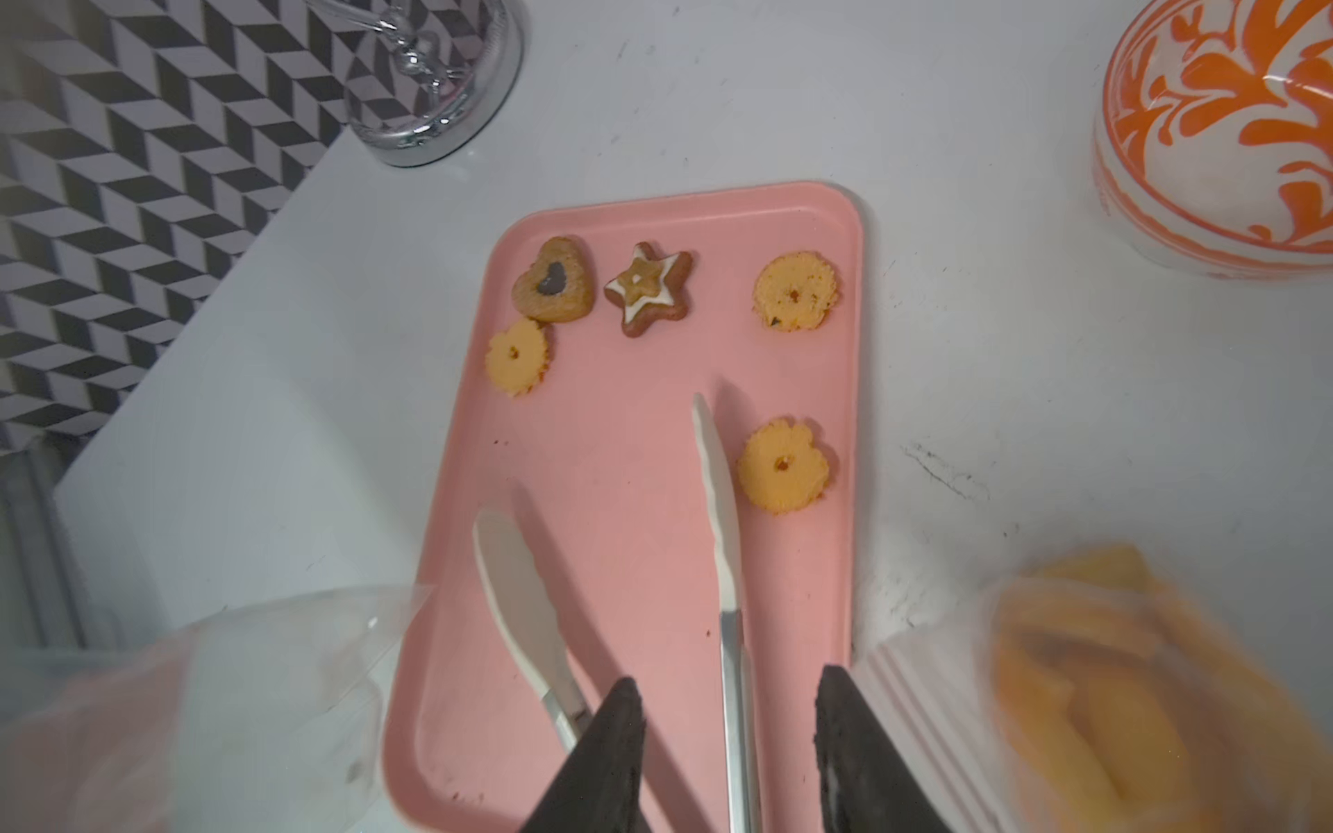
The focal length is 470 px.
> the round yellow-orange cookie at (780, 466) broader than 8.4 cm
Write 1 for yes and 0 for no.
0
> Is it the round yellow-orange cookie at (780, 466) or the pink tray at (576, 455) that's closer to the camera?
the round yellow-orange cookie
> Checking: how far is the brown star cookie at (646, 290) from my camera right now? Use centimetres.
approximately 24.9 cm
